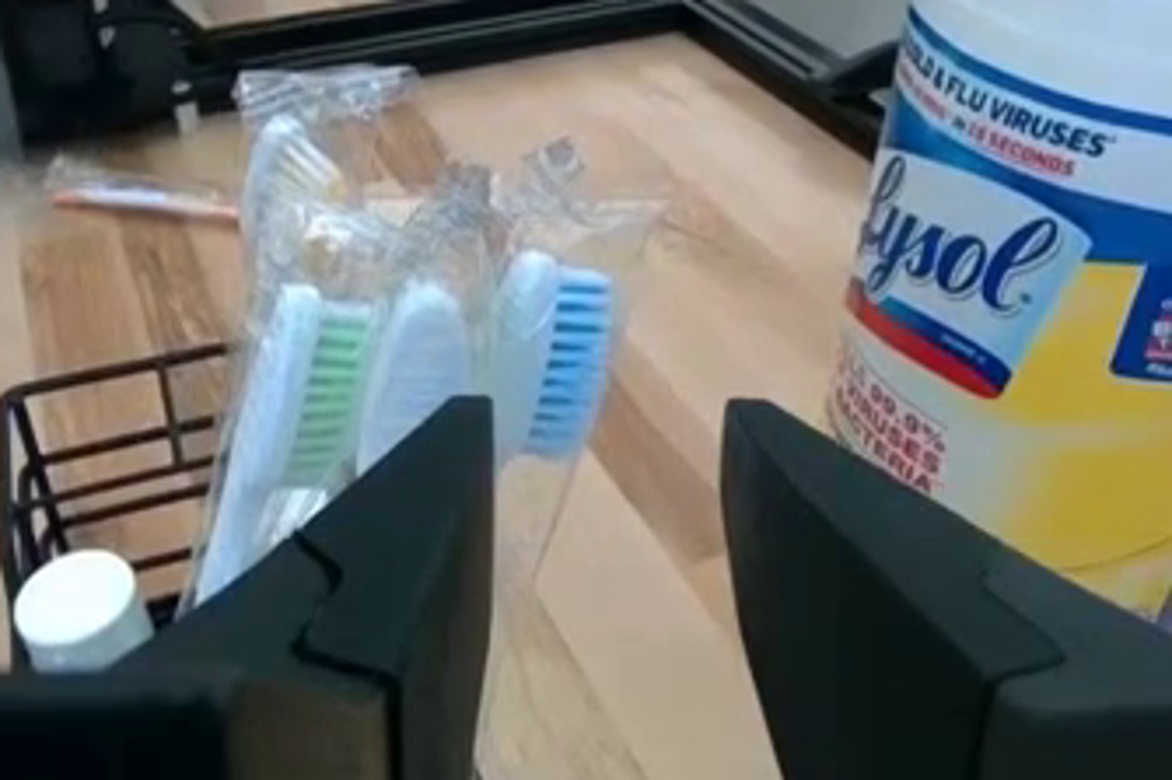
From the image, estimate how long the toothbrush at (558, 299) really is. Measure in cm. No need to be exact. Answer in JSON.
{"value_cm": 3}
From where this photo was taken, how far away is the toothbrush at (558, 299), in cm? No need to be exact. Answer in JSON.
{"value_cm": 16}
